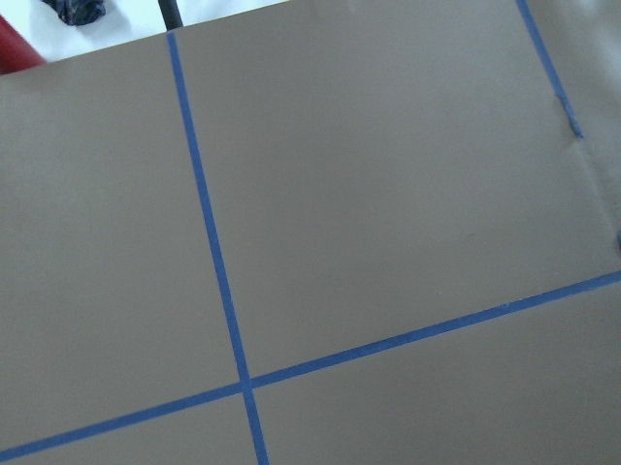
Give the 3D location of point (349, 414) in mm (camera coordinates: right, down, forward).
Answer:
(37, 171, 431)

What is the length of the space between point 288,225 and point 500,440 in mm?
290

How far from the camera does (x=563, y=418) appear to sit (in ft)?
1.394

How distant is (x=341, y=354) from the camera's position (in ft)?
1.456

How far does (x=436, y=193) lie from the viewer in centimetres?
47.6

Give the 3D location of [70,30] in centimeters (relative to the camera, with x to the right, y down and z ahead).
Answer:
(-34.4, -29.3, 64.2)

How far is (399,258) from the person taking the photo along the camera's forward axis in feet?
1.517

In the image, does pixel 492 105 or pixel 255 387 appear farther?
pixel 492 105

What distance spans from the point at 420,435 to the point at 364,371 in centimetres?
7.8

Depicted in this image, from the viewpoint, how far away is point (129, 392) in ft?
1.446

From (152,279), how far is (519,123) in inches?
16.72

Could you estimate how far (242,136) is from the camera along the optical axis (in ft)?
1.629

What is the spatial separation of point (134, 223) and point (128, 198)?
0.029 metres

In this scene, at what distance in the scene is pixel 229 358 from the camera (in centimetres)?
44.5

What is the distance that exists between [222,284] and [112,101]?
0.812 ft

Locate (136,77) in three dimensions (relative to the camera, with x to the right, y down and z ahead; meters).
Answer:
(-0.200, -0.181, 0.516)

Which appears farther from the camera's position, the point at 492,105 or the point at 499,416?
the point at 492,105

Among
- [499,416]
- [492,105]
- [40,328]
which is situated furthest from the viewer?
[492,105]

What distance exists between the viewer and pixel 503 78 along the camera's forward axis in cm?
50.2

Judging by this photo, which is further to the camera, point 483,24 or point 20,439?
point 483,24

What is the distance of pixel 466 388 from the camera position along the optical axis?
0.433 metres

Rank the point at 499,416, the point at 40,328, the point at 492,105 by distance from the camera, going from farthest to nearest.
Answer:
1. the point at 492,105
2. the point at 40,328
3. the point at 499,416

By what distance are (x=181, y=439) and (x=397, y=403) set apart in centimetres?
20.9
